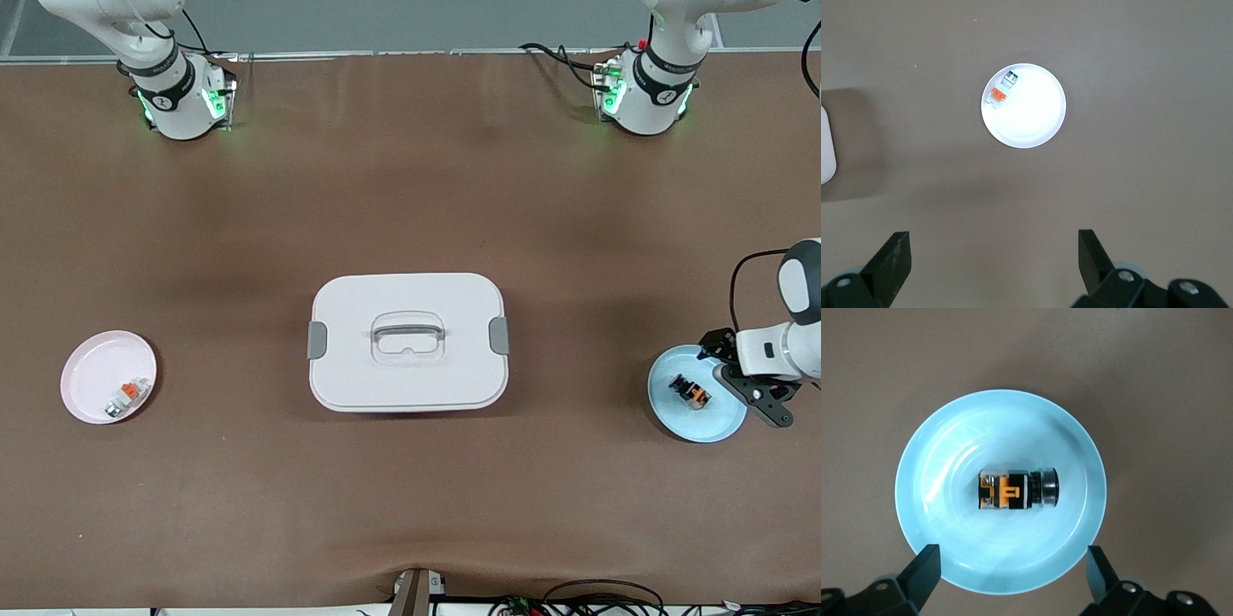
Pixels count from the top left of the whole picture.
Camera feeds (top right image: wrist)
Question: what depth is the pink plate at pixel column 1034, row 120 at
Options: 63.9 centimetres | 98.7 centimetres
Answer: 63.9 centimetres

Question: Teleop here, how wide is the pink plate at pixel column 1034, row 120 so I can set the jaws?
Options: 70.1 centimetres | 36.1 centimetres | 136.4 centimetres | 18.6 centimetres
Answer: 18.6 centimetres

